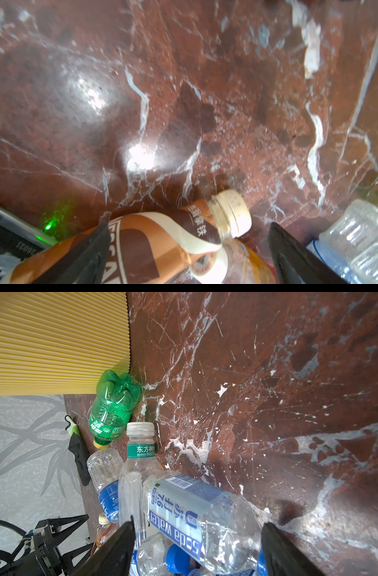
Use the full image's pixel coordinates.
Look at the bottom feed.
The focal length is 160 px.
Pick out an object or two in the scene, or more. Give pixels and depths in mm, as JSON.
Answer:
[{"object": "green bottle", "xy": [111, 407], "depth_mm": 256}]

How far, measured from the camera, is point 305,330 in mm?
120

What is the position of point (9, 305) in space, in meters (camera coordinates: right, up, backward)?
(-0.188, 0.126, -0.182)

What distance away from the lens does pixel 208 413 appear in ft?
0.620

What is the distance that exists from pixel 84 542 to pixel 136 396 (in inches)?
28.91

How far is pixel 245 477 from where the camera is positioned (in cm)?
16.5

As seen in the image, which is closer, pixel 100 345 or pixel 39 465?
pixel 100 345

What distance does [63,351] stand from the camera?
226 millimetres

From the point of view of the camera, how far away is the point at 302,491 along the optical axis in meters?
0.130

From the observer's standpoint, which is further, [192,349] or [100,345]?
[100,345]

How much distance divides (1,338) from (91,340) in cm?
9.1

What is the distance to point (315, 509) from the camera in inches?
4.93

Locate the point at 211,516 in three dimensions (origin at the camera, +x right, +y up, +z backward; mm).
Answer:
(19, -64, -134)

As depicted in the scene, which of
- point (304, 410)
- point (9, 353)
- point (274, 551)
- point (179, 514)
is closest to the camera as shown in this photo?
point (274, 551)

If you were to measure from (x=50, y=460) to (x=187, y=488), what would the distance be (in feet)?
2.463

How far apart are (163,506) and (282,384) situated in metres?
0.156

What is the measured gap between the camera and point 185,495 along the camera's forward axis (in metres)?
0.156

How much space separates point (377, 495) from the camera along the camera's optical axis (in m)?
0.101
